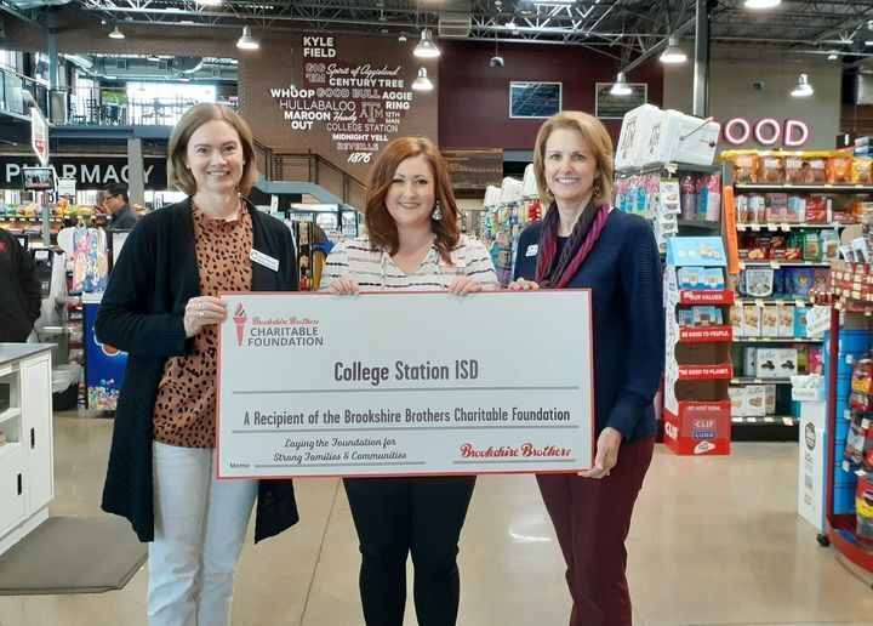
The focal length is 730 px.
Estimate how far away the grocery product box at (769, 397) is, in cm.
616.4
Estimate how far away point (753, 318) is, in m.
6.055
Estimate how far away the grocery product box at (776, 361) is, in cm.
619.9
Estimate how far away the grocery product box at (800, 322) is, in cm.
607.8
